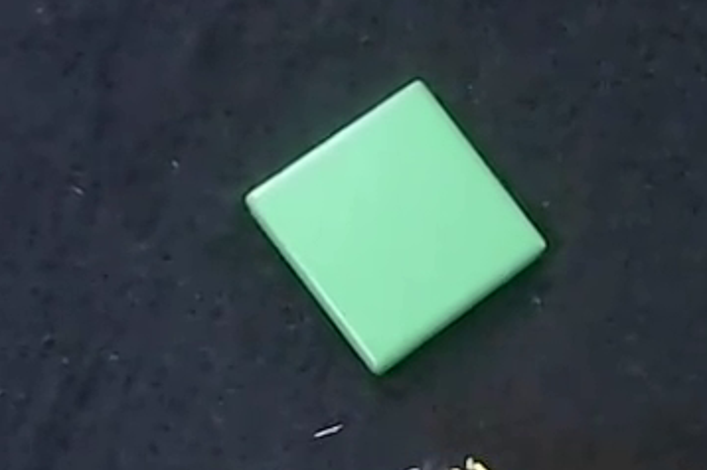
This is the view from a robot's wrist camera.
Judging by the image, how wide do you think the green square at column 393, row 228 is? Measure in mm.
35 mm
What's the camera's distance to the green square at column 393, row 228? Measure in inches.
5.7 in
